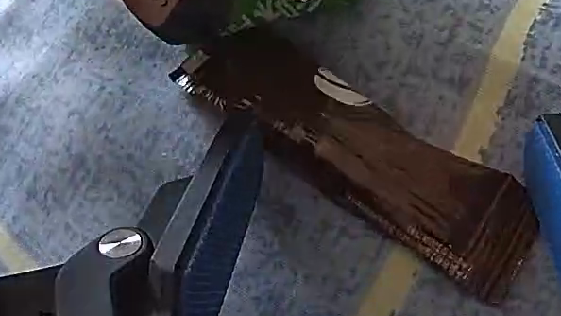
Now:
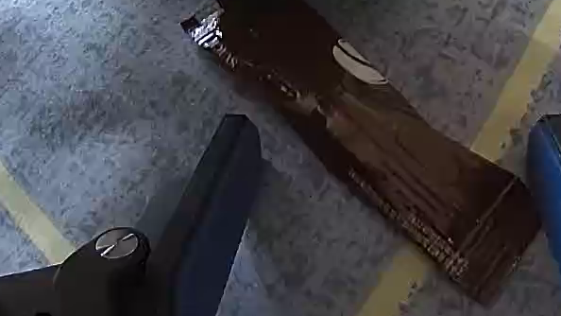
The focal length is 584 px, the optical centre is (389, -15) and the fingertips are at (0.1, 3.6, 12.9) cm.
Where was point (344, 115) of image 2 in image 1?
[331, 140]
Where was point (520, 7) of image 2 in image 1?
[478, 23]
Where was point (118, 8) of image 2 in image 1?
[96, 73]
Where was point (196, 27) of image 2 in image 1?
[184, 77]
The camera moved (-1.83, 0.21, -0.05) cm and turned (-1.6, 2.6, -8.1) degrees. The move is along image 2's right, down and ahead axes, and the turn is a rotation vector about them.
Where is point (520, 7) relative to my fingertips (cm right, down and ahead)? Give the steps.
Same point in image 1: (478, 23)
Lens distortion: small
Without the rotation = (478, 23) rotated by (1.6, -2.6, 8.1) degrees = (446, 17)
Disparity in x = 446 - 520 = -74 px
Pixels from centre = 446 - 389 = 57 px
Depth = (focal length * move right - pixels from centre * move ahead) / disparity = (584 * (-1.83) - 57 * (-0.05)) / (-74) = (-1068.72 - (-2.85)) / (-74) = -1065.87 / (-74) = 14.4 cm
Right of the camera = (x - centre x) * depth / focal length = (520 - 389) * 14.4 / 584 = 3.2 cm
Down from the camera = (y - centre y) * depth / focal length = (7 - (-15)) * 14.4 / 584 = 0.5 cm
Offset = (right, down, depth) - fingertips = (3.2, 0.5, 14.4) - (0.1, 3.6, 12.9) = (3.1, -3.1, 1.5) cm
Between the fingers? no
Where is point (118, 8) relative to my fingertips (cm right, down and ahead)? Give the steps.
Same point in image 1: (96, 73)
Lens distortion: too large to triangulate
Depth ~ 14.5 cm
Right of the camera ~ -7.3 cm
Down from the camera ~ 0.6 cm
Offset = (right, down, depth) - fingertips = (-7.3, 0.6, 14.5) - (0.1, 3.6, 12.9) = (-7.4, -3.0, 1.6) cm
Between the fingers? no
